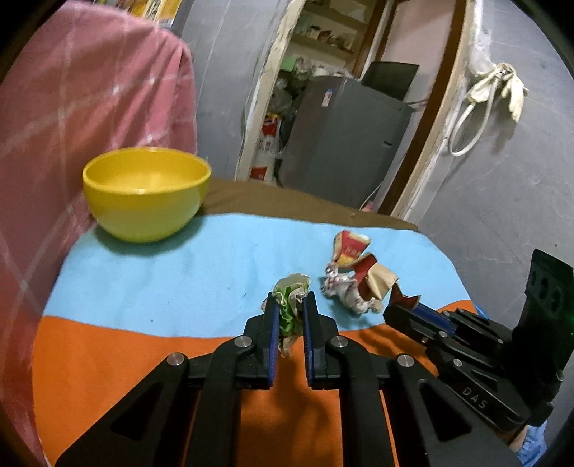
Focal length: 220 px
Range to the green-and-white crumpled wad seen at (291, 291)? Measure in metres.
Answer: Approx. 0.127 m.
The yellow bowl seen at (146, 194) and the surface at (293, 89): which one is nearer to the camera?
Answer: The yellow bowl seen at (146, 194).
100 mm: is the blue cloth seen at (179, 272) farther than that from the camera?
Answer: Yes.
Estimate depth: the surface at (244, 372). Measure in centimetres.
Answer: Approx. 6.6 cm.
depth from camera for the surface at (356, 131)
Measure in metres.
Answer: Approx. 0.987 m.
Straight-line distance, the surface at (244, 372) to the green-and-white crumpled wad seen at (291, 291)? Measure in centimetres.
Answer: Approx. 6.5 cm.
